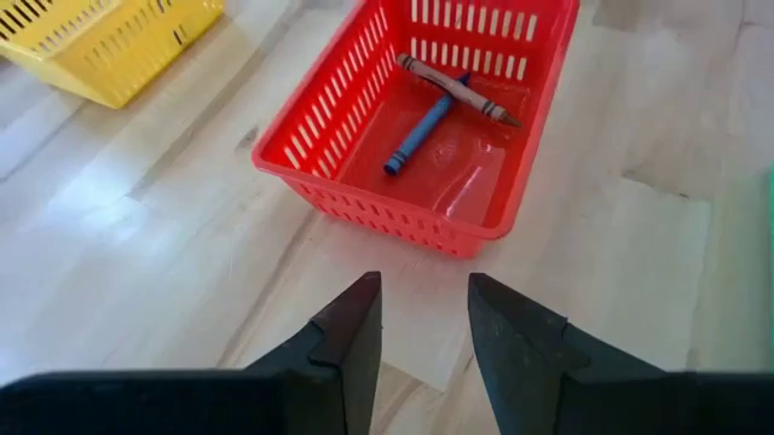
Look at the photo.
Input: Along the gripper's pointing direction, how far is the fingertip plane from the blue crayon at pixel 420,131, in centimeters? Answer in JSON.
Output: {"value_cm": 13.3}
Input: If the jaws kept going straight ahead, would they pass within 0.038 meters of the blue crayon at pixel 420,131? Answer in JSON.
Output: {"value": true}
